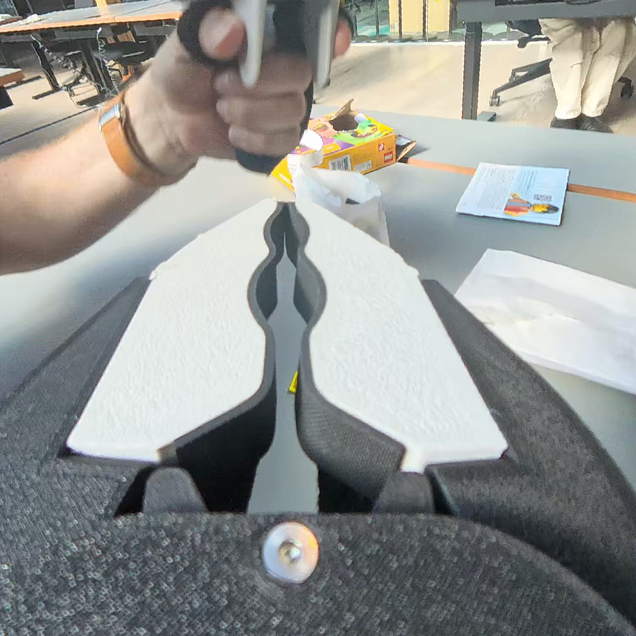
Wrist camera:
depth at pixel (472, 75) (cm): 201.1
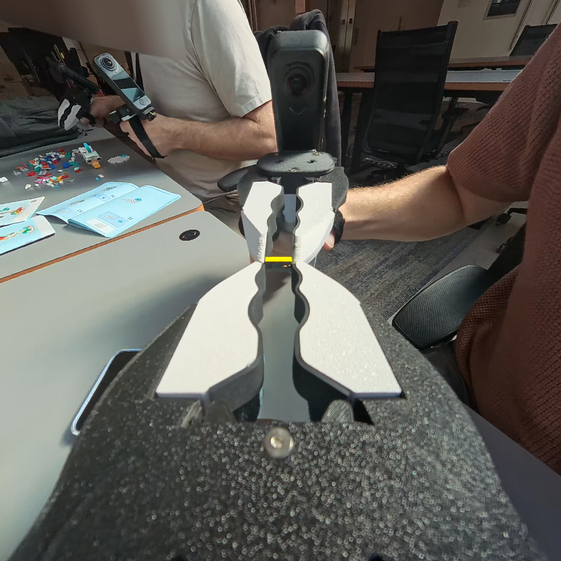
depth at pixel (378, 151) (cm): 177.9
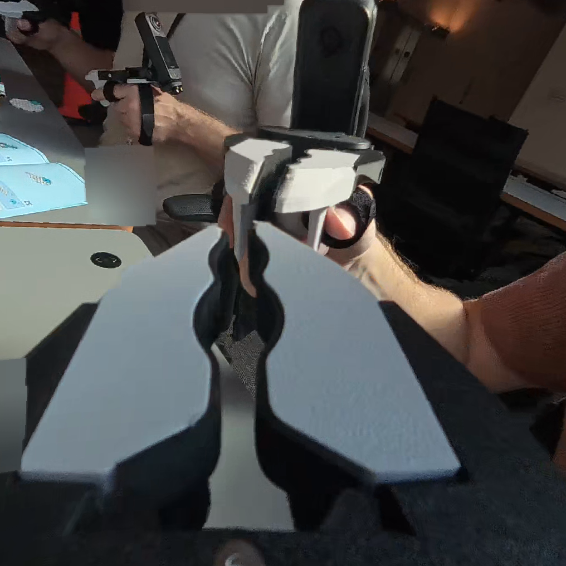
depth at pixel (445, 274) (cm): 203.5
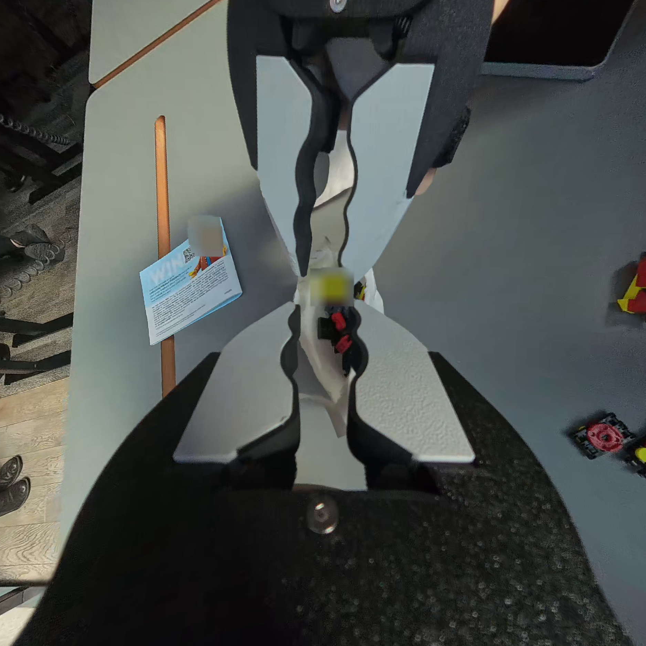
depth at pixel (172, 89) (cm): 41.4
